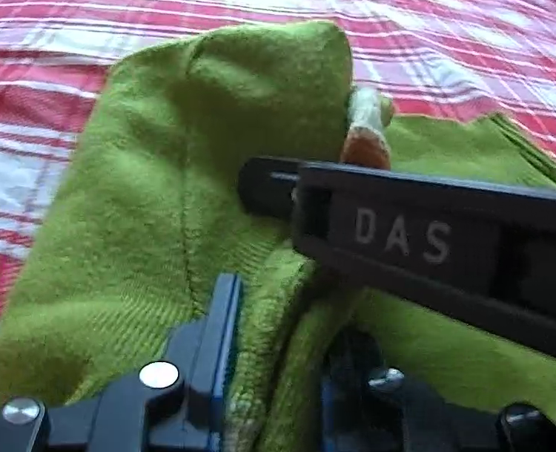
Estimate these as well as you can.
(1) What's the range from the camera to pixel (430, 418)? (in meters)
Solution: 0.072
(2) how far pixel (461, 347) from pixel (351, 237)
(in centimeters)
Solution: 11.3
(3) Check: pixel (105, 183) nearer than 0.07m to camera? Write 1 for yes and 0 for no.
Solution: 0
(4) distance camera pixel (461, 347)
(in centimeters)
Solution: 15.5
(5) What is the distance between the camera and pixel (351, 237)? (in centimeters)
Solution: 6.8
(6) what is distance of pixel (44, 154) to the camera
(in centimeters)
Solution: 21.6
